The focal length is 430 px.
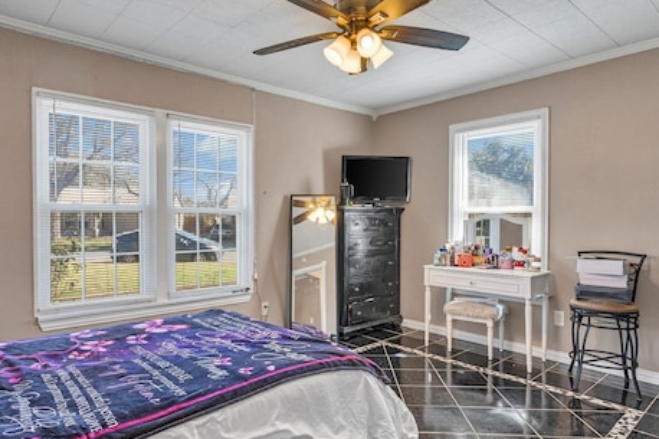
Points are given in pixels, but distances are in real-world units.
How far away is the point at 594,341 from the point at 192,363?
11.1ft

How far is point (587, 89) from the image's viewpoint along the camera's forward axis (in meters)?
3.79

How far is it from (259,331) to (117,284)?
1622mm

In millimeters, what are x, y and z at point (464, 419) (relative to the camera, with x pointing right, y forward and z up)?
(844, 2742, -1262)

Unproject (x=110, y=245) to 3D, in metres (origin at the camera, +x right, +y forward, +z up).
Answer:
(-1.76, 3.39, -0.21)

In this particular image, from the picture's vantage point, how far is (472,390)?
3.20 meters

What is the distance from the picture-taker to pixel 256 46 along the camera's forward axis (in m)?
3.39

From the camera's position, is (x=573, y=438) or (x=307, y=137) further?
(x=307, y=137)

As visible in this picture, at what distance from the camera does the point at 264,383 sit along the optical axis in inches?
67.6

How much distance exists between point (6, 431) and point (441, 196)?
4.26m

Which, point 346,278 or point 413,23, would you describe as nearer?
point 413,23

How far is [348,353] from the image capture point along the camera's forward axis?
6.93 feet

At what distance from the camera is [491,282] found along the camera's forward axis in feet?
12.8

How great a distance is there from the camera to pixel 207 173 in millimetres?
3999

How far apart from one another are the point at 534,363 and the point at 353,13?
3242mm

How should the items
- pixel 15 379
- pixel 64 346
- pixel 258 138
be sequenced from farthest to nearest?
pixel 258 138 → pixel 64 346 → pixel 15 379

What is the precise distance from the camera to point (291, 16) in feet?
9.46

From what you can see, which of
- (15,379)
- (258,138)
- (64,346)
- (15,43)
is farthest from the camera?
(258,138)

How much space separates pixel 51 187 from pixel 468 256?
11.9 feet

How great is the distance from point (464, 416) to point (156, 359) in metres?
1.95

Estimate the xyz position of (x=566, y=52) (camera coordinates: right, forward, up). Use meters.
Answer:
(1.91, 3.65, 1.35)

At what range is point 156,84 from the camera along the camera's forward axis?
362cm

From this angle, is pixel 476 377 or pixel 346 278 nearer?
pixel 476 377
